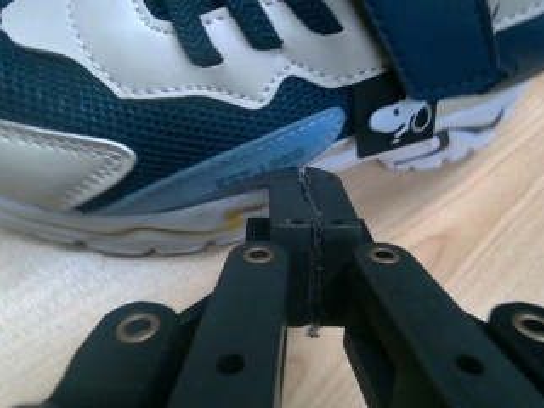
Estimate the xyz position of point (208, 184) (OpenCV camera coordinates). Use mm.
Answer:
(-17, -5, 101)

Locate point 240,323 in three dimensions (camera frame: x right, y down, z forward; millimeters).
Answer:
(-5, 19, 58)

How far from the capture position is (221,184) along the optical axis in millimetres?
99

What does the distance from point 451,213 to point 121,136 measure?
0.14 m

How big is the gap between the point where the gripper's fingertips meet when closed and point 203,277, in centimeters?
4.2

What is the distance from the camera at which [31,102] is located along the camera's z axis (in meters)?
0.08

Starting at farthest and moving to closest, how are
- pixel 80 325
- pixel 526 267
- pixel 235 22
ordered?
pixel 526 267
pixel 80 325
pixel 235 22

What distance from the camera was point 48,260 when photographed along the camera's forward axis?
0.364 feet

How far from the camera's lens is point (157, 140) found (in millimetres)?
88

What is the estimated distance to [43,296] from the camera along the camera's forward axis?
4.23 inches

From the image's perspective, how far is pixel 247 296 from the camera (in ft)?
0.21

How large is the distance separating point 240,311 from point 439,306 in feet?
0.11

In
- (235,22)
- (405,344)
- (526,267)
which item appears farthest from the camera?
(526,267)

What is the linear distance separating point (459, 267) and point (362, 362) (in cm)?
9.7

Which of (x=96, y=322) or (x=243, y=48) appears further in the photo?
(x=96, y=322)

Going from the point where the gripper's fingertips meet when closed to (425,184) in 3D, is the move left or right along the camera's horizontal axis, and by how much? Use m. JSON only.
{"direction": "right", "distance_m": 0.056}

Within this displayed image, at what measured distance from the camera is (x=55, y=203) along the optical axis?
0.09 metres

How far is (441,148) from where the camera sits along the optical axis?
14.7 cm

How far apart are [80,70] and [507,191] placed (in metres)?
0.18

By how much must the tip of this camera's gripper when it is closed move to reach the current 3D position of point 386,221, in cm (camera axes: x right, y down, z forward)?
(3.5, 0.5, 3.7)

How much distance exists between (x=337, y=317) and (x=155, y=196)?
0.06 meters

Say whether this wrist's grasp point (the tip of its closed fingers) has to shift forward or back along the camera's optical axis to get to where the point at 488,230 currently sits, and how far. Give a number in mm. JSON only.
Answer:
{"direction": "forward", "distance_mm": 49}

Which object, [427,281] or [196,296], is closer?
[427,281]

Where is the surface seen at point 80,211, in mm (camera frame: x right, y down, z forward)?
(-51, 2, 98)

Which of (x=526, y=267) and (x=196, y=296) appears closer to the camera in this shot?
(x=196, y=296)

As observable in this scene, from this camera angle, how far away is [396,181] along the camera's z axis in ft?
0.51
